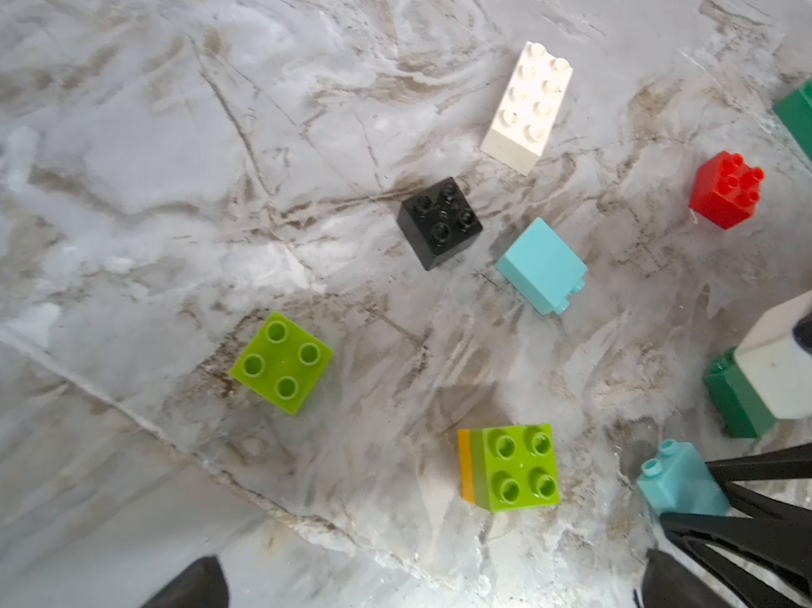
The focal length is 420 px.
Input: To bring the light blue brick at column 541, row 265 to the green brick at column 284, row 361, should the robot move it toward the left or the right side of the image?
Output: Left.
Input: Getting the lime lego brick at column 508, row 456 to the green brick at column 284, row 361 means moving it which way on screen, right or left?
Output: Left.
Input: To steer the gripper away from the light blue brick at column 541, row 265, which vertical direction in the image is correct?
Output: Down.
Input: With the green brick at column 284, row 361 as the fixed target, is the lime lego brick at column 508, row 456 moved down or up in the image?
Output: Up.
